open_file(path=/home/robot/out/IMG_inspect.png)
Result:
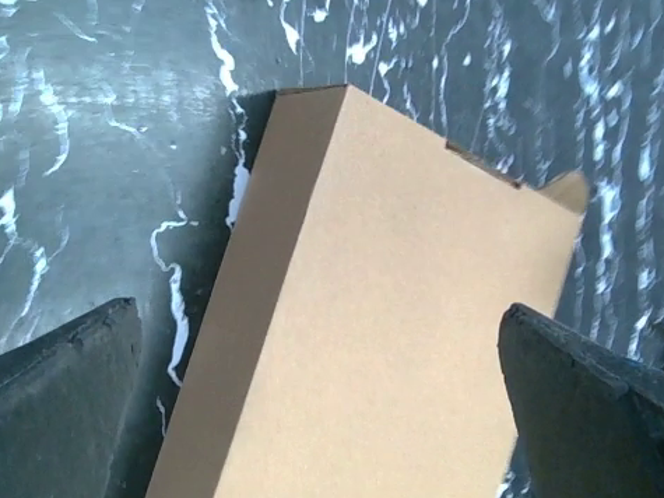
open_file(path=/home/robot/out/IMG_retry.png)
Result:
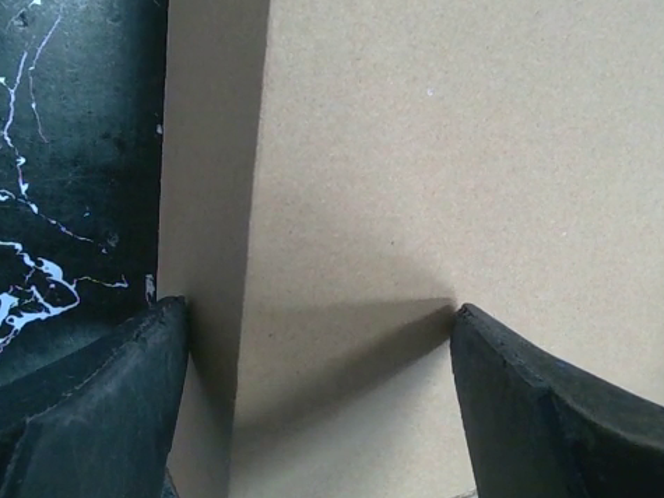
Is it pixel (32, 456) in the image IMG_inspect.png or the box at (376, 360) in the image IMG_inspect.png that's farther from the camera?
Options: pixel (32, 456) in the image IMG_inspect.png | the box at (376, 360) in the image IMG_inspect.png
the box at (376, 360) in the image IMG_inspect.png

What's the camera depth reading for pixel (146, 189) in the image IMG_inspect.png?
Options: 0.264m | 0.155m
0.264m

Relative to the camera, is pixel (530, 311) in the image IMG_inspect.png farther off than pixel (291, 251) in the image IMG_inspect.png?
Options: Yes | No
No

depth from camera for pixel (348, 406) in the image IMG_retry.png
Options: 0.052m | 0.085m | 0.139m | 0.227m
0.139m

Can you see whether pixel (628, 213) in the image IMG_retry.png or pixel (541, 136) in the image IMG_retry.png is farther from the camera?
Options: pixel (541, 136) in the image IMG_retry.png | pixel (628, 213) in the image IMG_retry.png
pixel (628, 213) in the image IMG_retry.png

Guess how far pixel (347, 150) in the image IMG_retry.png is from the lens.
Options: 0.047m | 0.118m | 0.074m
0.118m

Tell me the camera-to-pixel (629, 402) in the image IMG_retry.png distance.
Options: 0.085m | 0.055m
0.085m

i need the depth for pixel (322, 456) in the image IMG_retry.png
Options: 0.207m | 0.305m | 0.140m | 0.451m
0.140m

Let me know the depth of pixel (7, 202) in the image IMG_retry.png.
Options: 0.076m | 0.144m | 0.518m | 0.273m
0.144m

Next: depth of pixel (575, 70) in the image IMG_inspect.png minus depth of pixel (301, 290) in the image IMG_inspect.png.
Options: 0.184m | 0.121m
0.184m

